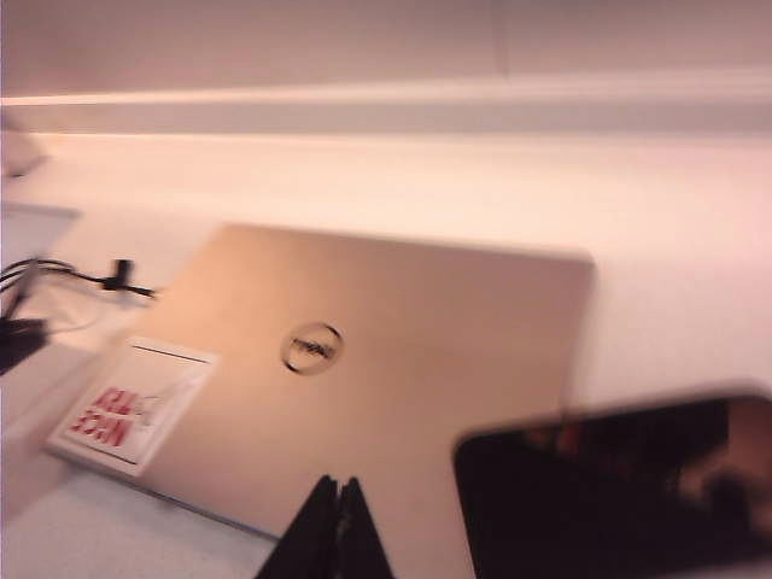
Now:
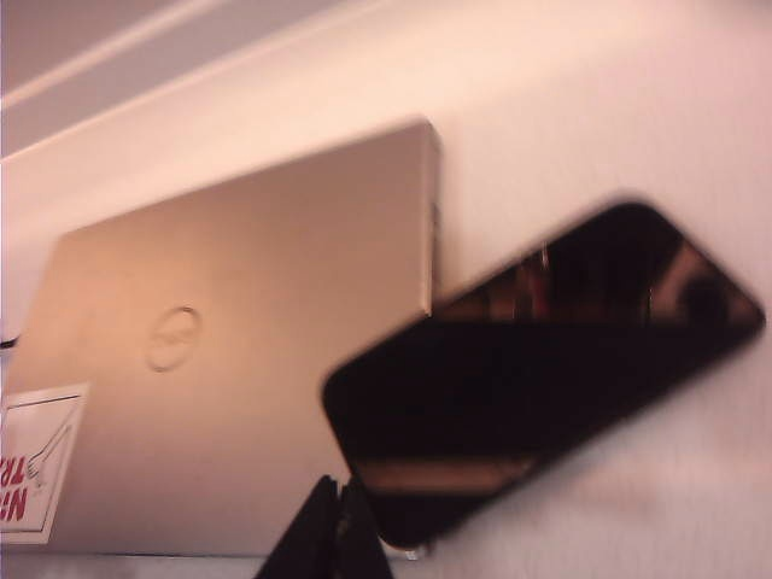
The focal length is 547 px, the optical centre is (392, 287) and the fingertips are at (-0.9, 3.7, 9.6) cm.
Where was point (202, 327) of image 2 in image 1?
[342, 350]
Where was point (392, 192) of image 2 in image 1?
[549, 309]
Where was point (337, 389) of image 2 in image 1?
[468, 453]
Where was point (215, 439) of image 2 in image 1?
[330, 448]
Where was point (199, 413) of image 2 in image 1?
[321, 420]
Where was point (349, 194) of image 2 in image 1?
[508, 295]
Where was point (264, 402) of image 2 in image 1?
[385, 436]
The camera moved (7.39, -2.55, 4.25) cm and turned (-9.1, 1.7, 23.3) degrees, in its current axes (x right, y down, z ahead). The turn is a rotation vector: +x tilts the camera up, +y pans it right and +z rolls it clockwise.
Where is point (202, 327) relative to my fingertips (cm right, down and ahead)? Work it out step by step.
Match in image 1: (342, 350)
Lens distortion: small
With the camera's turn undone = (342, 350) rotated by (9.1, -1.7, -23.3) degrees = (338, 283)
Parallax in x = 338 - 202 = 136 px
Pixels from centre = 338 - 392 = -54 px
Depth = (focal length * move right - pixels from centre * move ahead) / parallax = (547 * 7.39 - (-54) * 4.25) / 136 = (4042.33 - (-229.5)) / 136 = 4271.83 / 136 = 31.4 cm
Right of the camera = (x - centre x) * depth / focal length = (202 - 392) * 31.4 / 547 = -10.9 cm
Down from the camera = (y - centre y) * depth / focal length = (327 - 287) * 31.4 / 547 = 2.3 cm
Offset = (right, down, depth) - fingertips = (-10.9, 2.3, 31.4) - (-0.9, 3.7, 9.6) = (-10.0, -1.4, 21.8) cm
Between the fingers? no
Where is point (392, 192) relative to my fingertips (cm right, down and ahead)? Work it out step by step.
Match in image 1: (549, 309)
Lens distortion: small
With the camera's turn undone = (549, 309) rotated by (9.1, -1.7, -23.3) degrees = (513, 163)
Parallax in x = 513 - 392 = 121 px
Pixels from centre = 513 - 392 = 121 px
Depth = (focal length * move right - pixels from centre * move ahead) / parallax = (547 * 7.39 - 121 * 4.25) / 121 = (4042.33 - 514.25) / 121 = 3528.08 / 121 = 29.2 cm
Right of the camera = (x - centre x) * depth / focal length = (392 - 392) * 29.2 / 547 = 0.0 cm
Down from the camera = (y - centre y) * depth / focal length = (192 - 287) * 29.2 / 547 = -5.1 cm
Offset = (right, down, depth) - fingertips = (0.0, -5.1, 29.2) - (-0.9, 3.7, 9.6) = (0.9, -8.8, 19.6) cm
Between the fingers? no
